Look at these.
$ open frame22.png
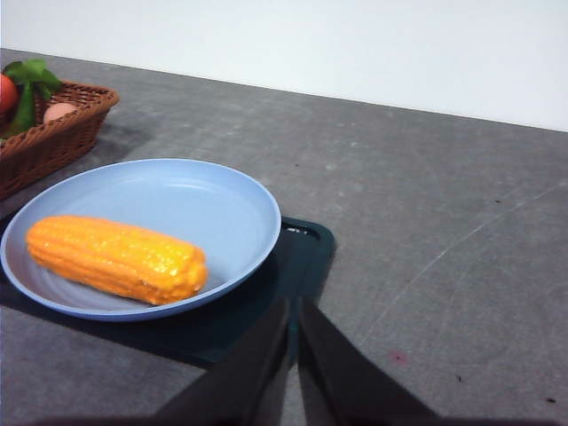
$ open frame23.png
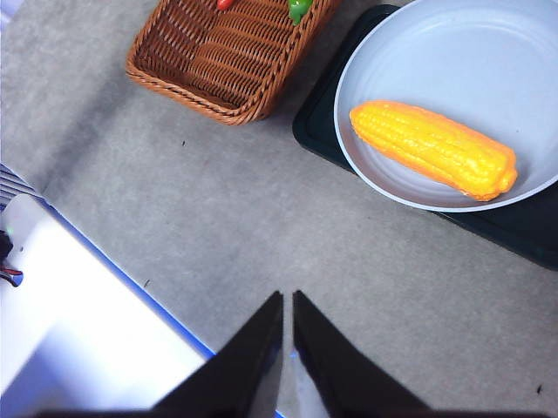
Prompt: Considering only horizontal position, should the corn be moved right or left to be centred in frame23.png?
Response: left

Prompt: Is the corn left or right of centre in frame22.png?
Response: left

